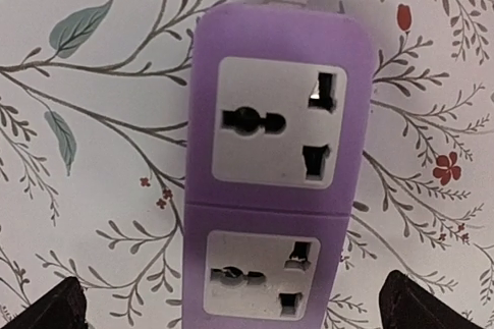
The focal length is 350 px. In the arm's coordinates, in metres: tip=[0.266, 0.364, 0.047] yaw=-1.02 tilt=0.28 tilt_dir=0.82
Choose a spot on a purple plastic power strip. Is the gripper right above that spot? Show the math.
Purple plastic power strip: pixel (234, 31)
Spot straight below the gripper: (234, 283)
Gap right in the image: about 0.002 m
Gap up in the image: about 0.075 m
Image right, in the arm's axes = (cos(yaw), sin(yaw)) = (cos(-1.02), sin(-1.02)) = (0.523, -0.852)
Image up, in the arm's axes = (-sin(yaw), cos(yaw)) = (0.852, 0.523)
Move = gap right * image right + gap up * image up = 0.002 * (0.523, -0.852) + 0.075 * (0.852, 0.523) = (0.065, 0.038) m
New position = tip + move = (0.266, 0.364) + (0.065, 0.038) = (0.331, 0.402) m
Length of the move = sqrt(0.065^2 + 0.038^2) = 0.075 m
Lined up (within 0.02 m)? 0.075 >= 0.02, so no
